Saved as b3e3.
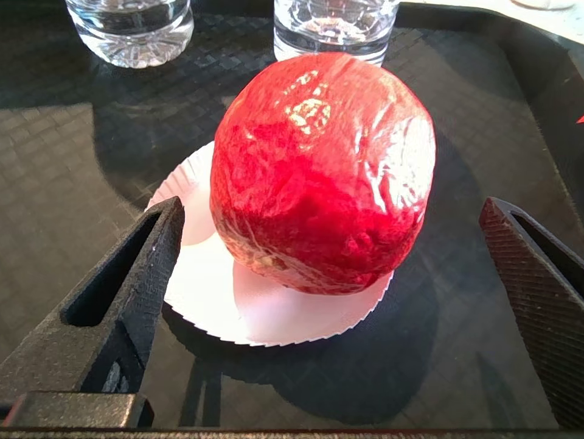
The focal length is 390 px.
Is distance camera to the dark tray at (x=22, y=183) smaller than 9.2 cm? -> No
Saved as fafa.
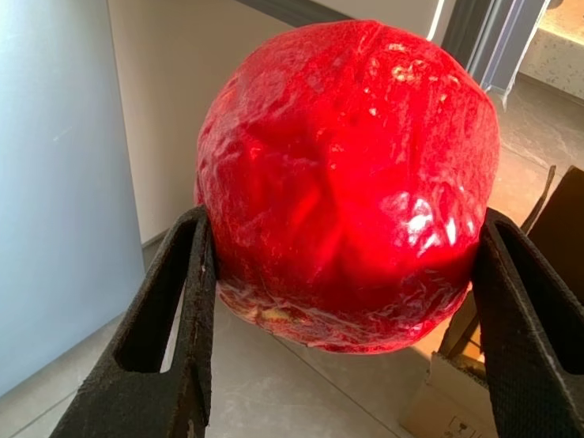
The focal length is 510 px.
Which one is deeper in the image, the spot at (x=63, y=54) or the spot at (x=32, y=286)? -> The spot at (x=32, y=286)
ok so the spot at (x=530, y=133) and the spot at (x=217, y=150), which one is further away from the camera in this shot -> The spot at (x=530, y=133)
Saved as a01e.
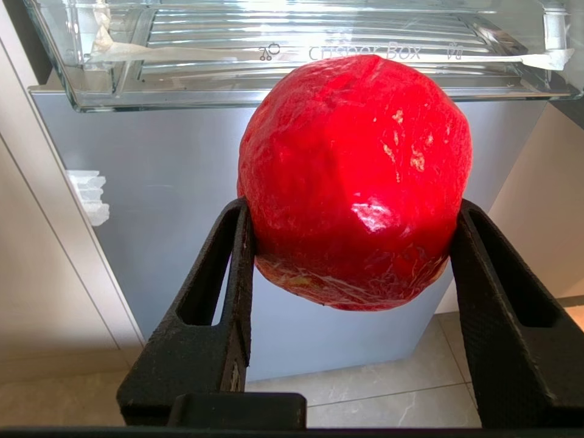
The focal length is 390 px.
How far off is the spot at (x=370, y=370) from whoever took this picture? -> 99.6 cm
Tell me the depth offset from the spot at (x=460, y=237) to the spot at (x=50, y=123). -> 31.5 cm
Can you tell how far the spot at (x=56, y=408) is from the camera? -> 93.4 cm
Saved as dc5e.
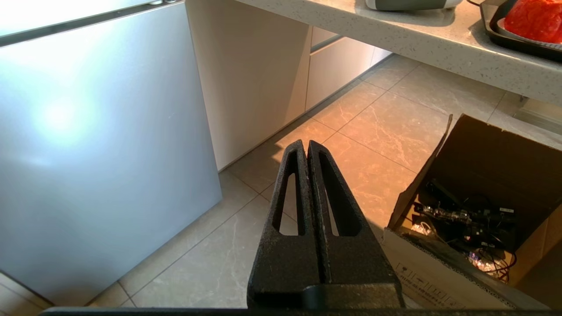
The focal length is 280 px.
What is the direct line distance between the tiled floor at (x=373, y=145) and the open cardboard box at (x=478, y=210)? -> 55.2 cm
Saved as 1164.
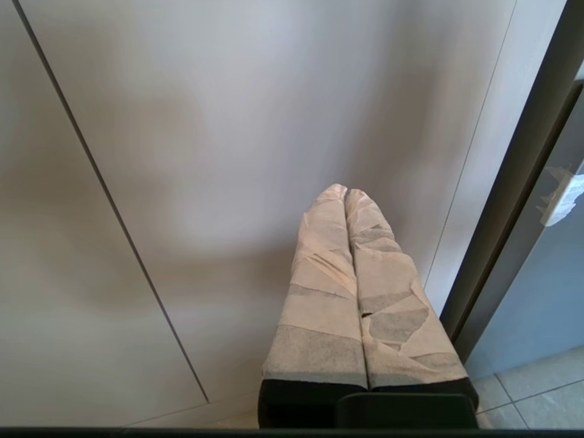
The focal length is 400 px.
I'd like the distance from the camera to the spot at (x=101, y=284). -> 51.7 cm
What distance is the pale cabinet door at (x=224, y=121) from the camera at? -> 40.8 cm
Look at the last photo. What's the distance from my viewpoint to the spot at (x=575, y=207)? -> 54.6 cm
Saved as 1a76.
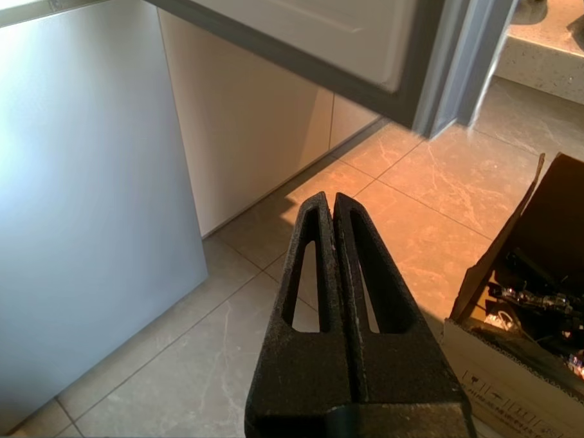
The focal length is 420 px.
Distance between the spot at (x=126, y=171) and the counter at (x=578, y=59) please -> 71.4 cm
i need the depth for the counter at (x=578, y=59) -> 39.0 cm
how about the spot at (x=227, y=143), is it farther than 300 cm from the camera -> No
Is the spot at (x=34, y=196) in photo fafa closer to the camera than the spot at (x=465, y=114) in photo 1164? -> No
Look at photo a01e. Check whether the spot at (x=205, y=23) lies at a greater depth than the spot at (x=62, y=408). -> No
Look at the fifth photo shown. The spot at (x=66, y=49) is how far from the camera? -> 32.8 cm
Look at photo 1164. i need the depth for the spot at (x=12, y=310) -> 50.6 cm
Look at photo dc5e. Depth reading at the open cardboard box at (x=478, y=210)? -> 102.9 cm
